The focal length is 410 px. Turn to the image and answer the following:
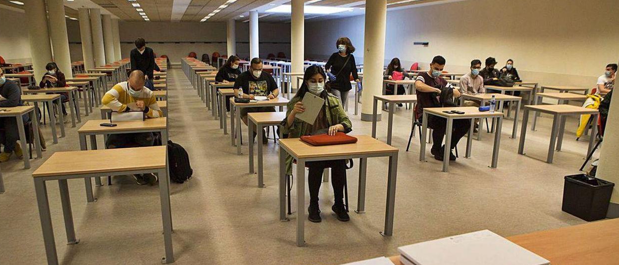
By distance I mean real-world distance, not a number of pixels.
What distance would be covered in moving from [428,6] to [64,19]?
12.3 metres

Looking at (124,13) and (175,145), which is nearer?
(175,145)

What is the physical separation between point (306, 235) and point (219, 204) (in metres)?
1.08

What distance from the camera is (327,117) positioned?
11.8ft

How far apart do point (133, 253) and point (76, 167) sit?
81 centimetres

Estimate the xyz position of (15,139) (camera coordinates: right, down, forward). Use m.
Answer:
(-3.80, 0.09, 5.26)

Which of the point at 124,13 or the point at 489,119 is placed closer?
the point at 489,119

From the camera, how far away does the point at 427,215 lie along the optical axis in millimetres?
3797

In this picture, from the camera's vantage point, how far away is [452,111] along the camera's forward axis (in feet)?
17.1

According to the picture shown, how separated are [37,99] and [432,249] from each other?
21.8ft

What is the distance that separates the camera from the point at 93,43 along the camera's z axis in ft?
65.0

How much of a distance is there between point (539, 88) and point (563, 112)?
6069mm

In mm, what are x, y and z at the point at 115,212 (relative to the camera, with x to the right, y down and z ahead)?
(-1790, 738, 3745)

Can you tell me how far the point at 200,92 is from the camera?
12596 millimetres

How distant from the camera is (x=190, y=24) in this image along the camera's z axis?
2896 cm

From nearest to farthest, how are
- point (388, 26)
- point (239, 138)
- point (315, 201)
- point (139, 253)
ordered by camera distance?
point (139, 253)
point (315, 201)
point (239, 138)
point (388, 26)

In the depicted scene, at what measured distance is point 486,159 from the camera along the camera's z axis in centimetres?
583

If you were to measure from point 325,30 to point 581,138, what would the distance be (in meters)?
19.5

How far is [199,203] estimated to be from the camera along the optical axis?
4004 mm

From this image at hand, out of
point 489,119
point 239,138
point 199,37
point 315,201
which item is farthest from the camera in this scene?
point 199,37

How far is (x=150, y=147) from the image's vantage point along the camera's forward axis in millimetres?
3140

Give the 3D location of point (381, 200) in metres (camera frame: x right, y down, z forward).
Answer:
(0.73, 0.70, 4.14)

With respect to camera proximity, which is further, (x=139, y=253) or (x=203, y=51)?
(x=203, y=51)
